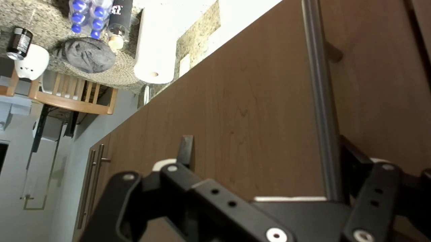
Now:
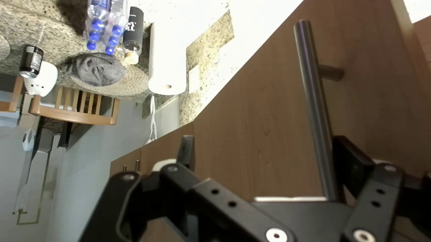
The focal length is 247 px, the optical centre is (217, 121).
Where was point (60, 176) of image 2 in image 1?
[67, 166]
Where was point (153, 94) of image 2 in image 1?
[147, 85]
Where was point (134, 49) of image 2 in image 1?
[119, 33]
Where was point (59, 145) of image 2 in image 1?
[65, 134]
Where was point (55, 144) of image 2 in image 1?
[62, 133]
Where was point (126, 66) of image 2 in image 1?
[117, 53]
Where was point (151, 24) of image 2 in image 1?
[142, 10]
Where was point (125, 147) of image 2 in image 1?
hidden
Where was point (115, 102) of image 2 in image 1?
[113, 91]
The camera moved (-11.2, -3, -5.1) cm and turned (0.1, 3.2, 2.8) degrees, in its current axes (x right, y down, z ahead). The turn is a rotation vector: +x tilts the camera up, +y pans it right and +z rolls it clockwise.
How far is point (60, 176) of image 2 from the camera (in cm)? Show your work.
In image 1: (67, 166)
Lens distortion: small
With the camera's turn undone = (67, 166) rotated by (-0.1, -3.2, -2.8) degrees = (50, 176)
Shift in x = 50 − 60 = -10 px
Pixels from centre = 50 − 217 = -167 px
Depth = (focal length × move right − pixels from centre × move ahead) / shift = (247 × (-11.2) − (-167) × (-5.1)) / (-10) = (-2766.4 − 851.7) / (-10) = -3618.1 / (-10) = 361.8 cm
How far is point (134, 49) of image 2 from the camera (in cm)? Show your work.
In image 1: (119, 33)
Lens distortion: small
With the camera's turn undone = (119, 33) rotated by (-0.1, -3.2, -2.8) degrees = (98, 37)
Shift in x = 98 − 134 = -36 px
Pixels from centre = 98 − 217 = -119 px
Depth = (focal length × move right − pixels from centre × move ahead) / shift = (247 × (-11.2) − (-119) × (-5.1)) / (-36) = (-2766.4 − 606.9) / (-36) = -3373.3 / (-36) = 93.7 cm
